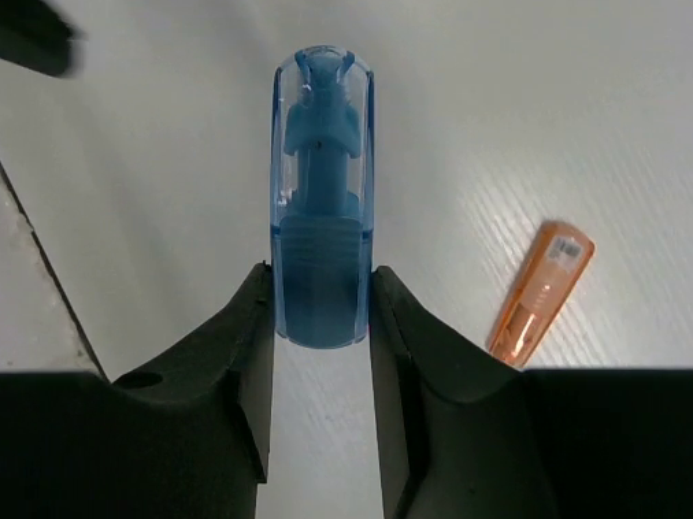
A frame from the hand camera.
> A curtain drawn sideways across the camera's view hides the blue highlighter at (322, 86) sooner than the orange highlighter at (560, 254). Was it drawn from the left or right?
left
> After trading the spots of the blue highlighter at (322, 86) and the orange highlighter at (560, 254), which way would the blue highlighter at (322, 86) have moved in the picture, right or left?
right
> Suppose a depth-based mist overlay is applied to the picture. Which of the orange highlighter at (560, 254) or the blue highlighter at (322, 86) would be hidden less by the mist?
the blue highlighter
